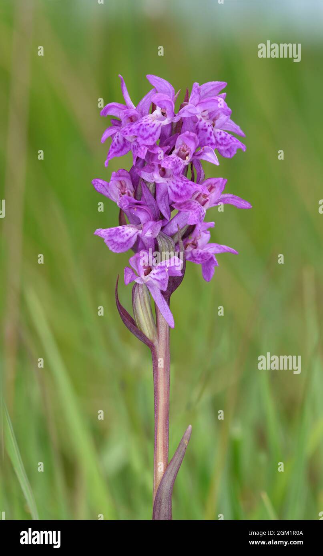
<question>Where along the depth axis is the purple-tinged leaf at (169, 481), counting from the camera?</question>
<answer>21.6cm.</answer>
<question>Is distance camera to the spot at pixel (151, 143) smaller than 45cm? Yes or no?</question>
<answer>Yes.</answer>
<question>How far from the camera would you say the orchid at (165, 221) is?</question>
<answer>23.2cm.</answer>
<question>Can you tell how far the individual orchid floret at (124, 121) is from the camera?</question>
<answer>24.0cm.</answer>
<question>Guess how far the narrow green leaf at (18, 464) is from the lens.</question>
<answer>24.1cm.</answer>
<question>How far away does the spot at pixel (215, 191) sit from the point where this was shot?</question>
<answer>24.2cm.</answer>
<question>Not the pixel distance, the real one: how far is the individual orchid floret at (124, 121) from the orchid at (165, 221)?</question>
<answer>3.2cm.</answer>
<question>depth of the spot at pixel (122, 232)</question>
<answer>23.3cm.</answer>
